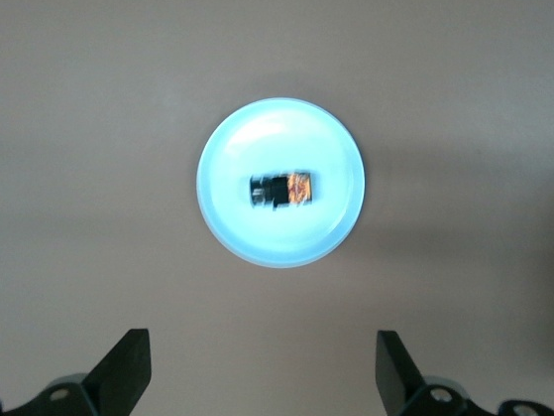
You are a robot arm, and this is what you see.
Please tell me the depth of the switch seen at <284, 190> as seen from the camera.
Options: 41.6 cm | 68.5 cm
41.6 cm
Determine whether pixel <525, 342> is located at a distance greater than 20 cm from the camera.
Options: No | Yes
Yes
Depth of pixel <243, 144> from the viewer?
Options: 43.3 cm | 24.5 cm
43.3 cm
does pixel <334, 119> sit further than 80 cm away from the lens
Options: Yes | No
No
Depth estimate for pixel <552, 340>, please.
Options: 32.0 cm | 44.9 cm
44.9 cm
